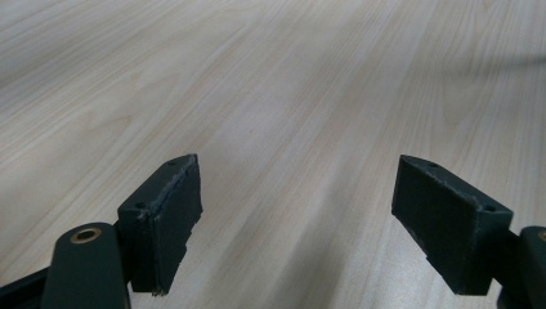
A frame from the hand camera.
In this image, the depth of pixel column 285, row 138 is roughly 0.16 meters.
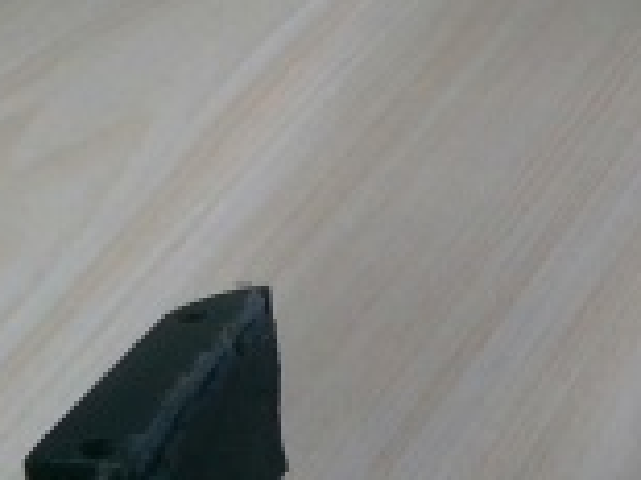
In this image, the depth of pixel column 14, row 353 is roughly 0.17 meters.
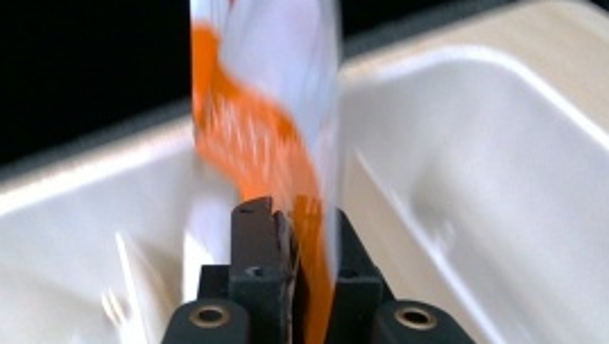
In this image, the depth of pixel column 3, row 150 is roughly 0.91 meters.
